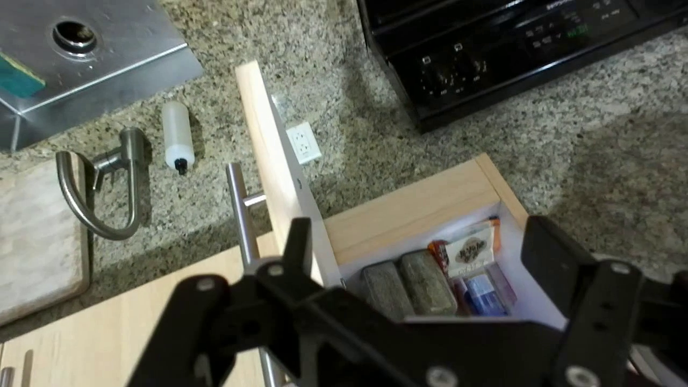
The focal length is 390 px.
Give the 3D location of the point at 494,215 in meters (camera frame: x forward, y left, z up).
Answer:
(0.484, -0.182, -0.026)

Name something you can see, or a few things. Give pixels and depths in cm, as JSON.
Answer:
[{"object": "black stove", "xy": [510, 54], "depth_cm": 83.1}, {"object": "soap bottle", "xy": [177, 131], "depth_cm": 94.5}]

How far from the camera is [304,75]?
1.070m

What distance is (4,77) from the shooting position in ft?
3.253

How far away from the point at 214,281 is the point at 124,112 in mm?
1081

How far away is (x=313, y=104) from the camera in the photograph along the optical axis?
1.013m

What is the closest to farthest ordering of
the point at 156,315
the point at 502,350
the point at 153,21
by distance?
1. the point at 502,350
2. the point at 156,315
3. the point at 153,21

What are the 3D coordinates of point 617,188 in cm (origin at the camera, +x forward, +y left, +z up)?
(73.5, -50.4, 1.0)

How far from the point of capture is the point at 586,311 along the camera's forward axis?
90 millimetres

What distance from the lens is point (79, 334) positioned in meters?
0.488

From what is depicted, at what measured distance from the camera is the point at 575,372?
70mm

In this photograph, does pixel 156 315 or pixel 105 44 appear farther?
pixel 105 44

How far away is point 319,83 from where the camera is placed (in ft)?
3.419

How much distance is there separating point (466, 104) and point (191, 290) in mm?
806

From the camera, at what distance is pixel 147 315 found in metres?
0.477

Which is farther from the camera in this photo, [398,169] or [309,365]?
[398,169]

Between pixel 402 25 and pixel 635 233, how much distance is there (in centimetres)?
64.6

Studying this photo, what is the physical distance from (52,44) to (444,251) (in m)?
1.071
